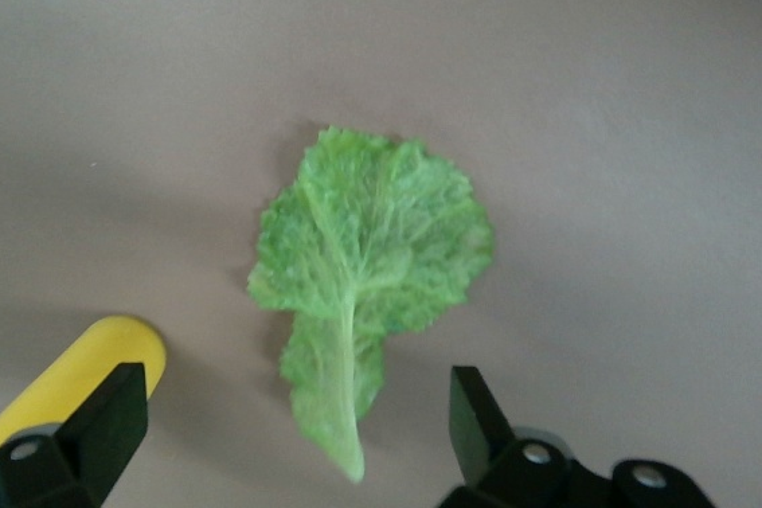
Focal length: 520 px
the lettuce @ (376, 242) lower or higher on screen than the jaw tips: higher
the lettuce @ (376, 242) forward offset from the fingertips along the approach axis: 9.9 cm
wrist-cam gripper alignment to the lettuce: 3.2 cm right; 2.1 cm up
